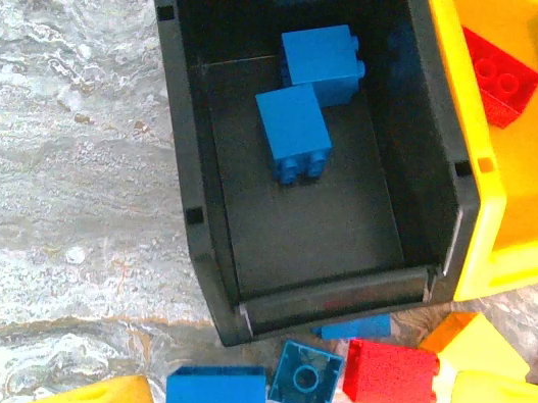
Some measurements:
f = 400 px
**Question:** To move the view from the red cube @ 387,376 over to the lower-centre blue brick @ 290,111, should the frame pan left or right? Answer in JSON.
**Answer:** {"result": "left"}

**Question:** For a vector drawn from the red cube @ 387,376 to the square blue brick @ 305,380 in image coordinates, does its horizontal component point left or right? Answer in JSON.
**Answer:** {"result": "left"}

